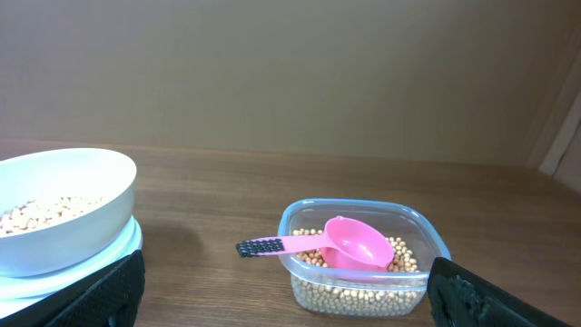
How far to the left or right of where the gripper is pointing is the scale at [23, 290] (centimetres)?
left: 22.9

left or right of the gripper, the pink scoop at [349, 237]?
right

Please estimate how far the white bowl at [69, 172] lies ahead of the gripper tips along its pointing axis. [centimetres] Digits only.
24.7

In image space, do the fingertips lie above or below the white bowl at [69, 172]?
below

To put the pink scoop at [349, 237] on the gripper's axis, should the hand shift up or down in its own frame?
down

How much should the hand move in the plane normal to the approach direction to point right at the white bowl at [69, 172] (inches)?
left: 10.6 / down: 3.4

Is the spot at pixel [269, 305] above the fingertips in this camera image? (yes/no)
no

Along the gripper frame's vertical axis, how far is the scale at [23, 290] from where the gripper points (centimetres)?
down: 13.3

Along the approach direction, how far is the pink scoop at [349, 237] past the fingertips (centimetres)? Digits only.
19.2

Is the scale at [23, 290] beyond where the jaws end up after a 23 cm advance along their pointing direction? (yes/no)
no

